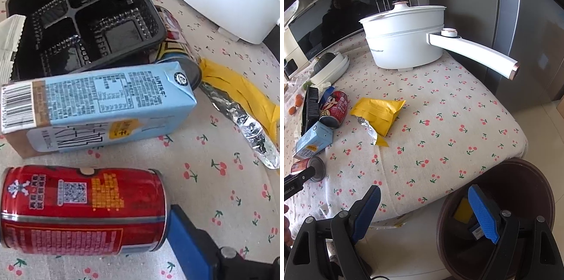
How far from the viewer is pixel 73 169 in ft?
0.361

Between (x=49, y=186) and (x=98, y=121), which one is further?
(x=98, y=121)

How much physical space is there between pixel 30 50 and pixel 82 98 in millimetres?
89

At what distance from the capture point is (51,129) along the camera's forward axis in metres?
0.115

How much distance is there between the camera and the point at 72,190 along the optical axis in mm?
99

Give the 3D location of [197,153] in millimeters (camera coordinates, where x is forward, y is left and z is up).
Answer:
(181, -49, -10)

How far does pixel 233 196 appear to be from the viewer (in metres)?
0.175

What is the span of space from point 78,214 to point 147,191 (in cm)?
3.6

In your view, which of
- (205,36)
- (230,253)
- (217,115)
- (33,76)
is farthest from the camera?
(205,36)

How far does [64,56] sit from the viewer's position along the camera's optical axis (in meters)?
0.164

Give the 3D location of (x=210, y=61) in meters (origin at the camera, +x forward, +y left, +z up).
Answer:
(0.233, -0.083, 0.086)

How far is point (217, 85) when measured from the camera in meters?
0.208

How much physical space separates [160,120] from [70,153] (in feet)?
0.225

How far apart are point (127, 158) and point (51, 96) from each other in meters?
0.075

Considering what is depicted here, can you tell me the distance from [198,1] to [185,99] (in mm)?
257

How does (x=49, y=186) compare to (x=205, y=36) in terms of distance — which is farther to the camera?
(x=205, y=36)

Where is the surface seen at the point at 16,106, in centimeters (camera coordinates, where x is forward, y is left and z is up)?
(10.7, 6.6, 1.9)

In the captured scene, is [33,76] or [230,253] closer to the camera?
[230,253]

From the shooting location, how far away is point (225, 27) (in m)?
0.307

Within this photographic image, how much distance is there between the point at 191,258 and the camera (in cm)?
8.4

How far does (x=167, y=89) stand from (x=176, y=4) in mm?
270

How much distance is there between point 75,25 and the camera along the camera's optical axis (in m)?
0.145

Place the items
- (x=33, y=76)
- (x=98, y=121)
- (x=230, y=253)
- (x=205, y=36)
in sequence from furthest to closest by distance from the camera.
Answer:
1. (x=205, y=36)
2. (x=33, y=76)
3. (x=98, y=121)
4. (x=230, y=253)
